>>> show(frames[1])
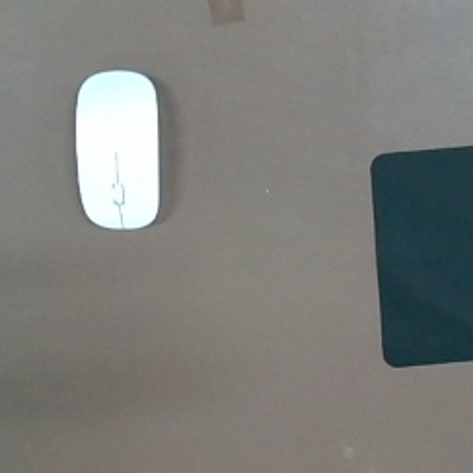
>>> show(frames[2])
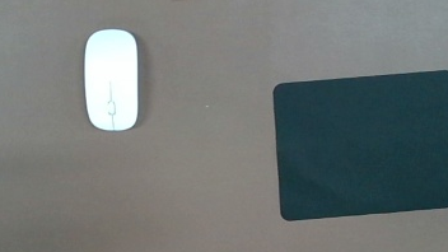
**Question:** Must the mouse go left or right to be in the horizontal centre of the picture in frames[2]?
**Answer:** Right

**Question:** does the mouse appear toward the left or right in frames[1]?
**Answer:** Left

